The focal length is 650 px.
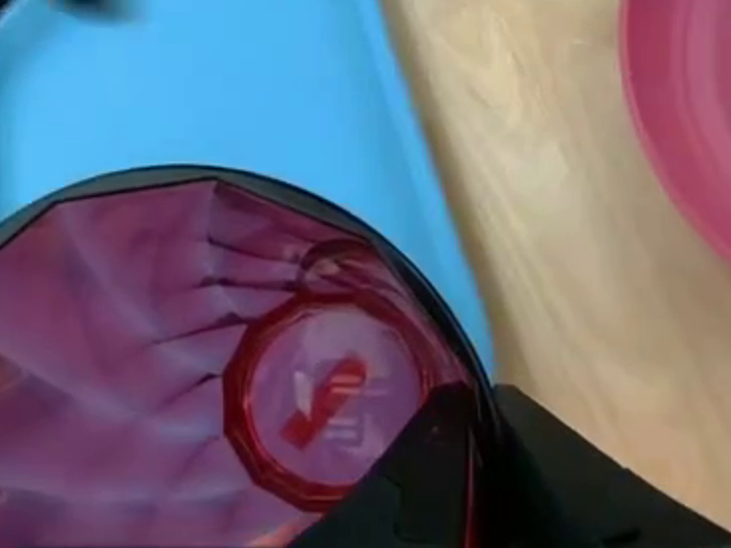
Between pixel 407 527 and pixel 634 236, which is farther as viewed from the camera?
pixel 634 236

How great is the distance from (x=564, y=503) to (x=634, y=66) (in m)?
0.194

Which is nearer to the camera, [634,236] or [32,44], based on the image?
[634,236]

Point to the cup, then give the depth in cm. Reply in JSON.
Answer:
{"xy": [176, 407], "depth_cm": 14.4}

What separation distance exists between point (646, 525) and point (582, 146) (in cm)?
21.8

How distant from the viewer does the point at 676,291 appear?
219 mm

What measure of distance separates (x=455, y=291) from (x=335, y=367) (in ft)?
0.385

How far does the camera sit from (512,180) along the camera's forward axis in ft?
0.879

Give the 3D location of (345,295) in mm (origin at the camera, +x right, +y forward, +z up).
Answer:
(-4, 135, -5)

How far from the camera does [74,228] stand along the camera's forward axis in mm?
133

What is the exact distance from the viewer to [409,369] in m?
0.131

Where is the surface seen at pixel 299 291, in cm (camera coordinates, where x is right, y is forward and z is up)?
(-1.3, 13.7, -0.4)

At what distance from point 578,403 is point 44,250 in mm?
179

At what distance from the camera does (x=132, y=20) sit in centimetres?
46.3

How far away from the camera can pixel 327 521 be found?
0.064 meters

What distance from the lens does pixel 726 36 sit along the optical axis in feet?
0.743

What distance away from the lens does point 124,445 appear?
14.1 cm

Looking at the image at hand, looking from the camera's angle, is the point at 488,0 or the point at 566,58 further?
the point at 488,0
